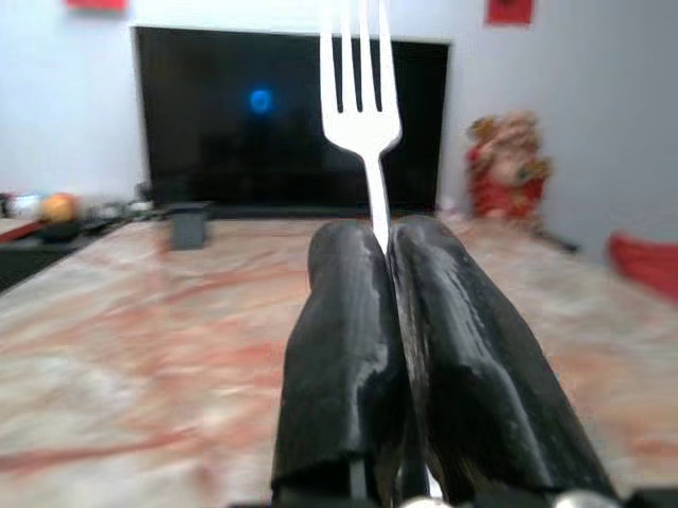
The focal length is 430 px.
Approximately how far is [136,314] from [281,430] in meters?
0.483

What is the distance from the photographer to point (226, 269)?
0.656 meters

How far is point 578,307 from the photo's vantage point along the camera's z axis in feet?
1.714

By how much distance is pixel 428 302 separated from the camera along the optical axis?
0.068 meters

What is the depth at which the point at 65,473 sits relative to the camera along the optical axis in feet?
0.877

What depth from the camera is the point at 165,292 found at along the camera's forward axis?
55.6 cm

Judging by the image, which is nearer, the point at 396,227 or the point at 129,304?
the point at 396,227

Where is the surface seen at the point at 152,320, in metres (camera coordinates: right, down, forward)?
(-0.211, 0.077, 0.481)

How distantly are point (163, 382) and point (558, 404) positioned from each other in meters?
0.362

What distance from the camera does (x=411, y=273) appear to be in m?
0.076

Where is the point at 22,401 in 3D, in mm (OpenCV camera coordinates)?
(-251, 119, 338)

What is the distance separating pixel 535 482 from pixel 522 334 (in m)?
0.021

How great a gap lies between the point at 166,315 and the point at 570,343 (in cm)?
43.9

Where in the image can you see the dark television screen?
(287, 118)

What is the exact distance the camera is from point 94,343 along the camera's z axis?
16.85 inches

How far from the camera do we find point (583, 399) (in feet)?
1.144

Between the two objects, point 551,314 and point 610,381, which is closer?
point 610,381

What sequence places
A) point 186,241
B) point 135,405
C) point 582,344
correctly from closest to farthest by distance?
1. point 135,405
2. point 582,344
3. point 186,241
